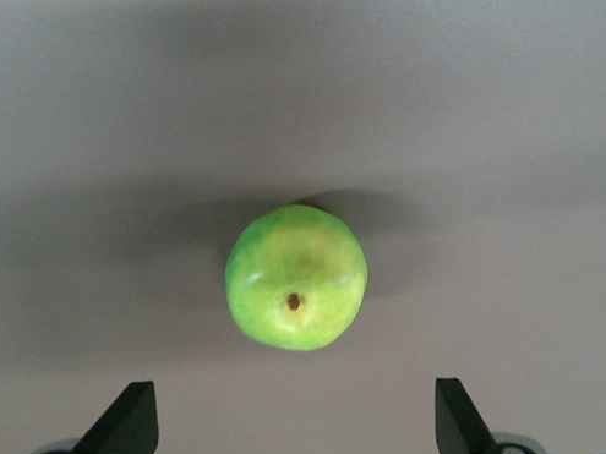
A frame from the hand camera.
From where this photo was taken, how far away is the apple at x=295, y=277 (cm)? 25.7 centimeters.
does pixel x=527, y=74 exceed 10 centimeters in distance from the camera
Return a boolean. True
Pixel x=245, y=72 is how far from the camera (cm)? 26.5 centimeters.
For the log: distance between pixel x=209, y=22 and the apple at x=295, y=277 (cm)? 14.4 centimeters.
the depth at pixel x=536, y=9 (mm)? 239 millimeters.
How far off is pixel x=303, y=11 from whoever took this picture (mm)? 247 millimeters.
